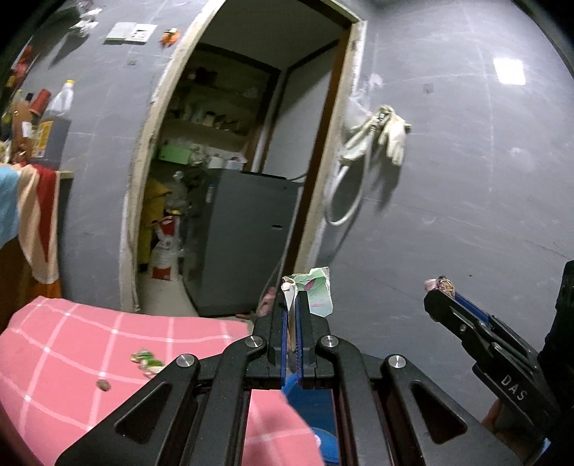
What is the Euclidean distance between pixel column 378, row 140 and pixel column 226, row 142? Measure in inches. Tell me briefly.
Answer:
roughly 58.9 in
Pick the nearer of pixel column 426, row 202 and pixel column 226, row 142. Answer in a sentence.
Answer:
It looks like pixel column 426, row 202 is nearer.
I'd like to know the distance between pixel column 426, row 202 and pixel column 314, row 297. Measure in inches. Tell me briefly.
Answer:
~27.3 in
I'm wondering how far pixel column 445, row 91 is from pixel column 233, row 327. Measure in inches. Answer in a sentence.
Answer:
They're about 41.1 in apart.
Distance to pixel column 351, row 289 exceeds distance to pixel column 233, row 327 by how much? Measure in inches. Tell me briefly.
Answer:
Roughly 18.7 in farther from the camera.
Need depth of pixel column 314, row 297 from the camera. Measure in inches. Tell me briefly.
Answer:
Roughly 5.6 in.
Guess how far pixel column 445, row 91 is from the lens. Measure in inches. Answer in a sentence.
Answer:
It's 20.9 in away.
